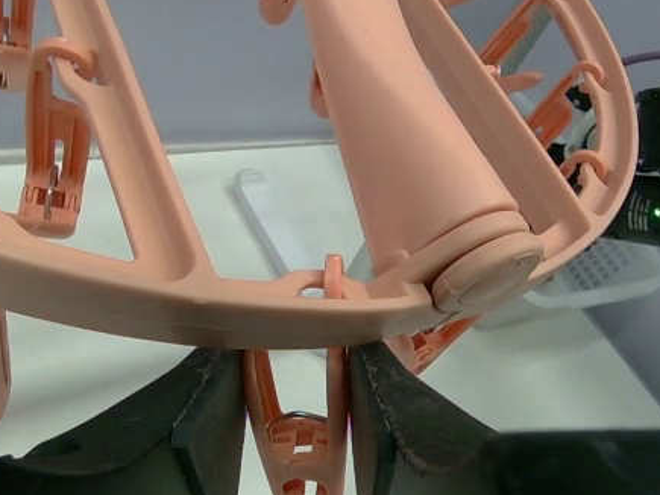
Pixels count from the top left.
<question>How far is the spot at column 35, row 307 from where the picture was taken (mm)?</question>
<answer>Roughly 89 mm from the viewpoint.</answer>
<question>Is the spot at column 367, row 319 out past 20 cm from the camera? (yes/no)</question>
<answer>no</answer>
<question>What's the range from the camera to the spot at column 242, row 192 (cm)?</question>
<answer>I'd estimate 60.1 cm.</answer>
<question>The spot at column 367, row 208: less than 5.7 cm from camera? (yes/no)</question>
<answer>no</answer>
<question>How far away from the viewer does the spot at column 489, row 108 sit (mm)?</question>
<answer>Approximately 188 mm.</answer>
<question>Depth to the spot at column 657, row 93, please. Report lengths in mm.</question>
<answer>Maybe 456 mm.</answer>
